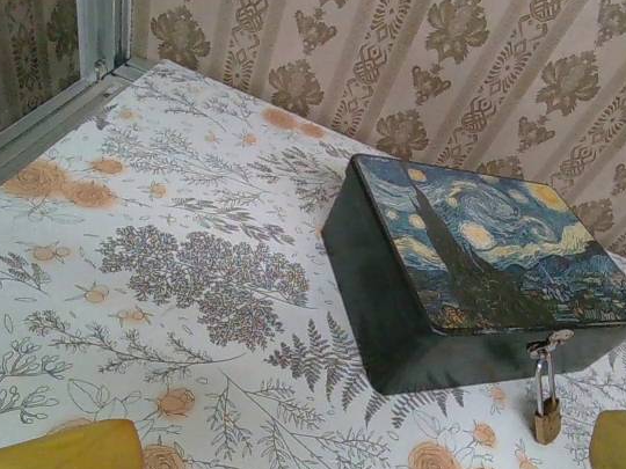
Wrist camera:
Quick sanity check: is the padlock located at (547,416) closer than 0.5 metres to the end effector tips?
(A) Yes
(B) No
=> A
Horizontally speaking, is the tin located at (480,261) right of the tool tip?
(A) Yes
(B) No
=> A
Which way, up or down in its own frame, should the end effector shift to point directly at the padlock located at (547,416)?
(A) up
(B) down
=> B
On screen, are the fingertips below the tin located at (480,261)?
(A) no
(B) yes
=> B
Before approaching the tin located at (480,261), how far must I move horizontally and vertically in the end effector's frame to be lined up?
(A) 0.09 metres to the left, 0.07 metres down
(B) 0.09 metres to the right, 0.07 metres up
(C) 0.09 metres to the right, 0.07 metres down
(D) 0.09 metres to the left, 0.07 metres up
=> C
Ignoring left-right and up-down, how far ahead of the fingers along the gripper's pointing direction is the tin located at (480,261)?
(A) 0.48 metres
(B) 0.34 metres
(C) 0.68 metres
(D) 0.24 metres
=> D
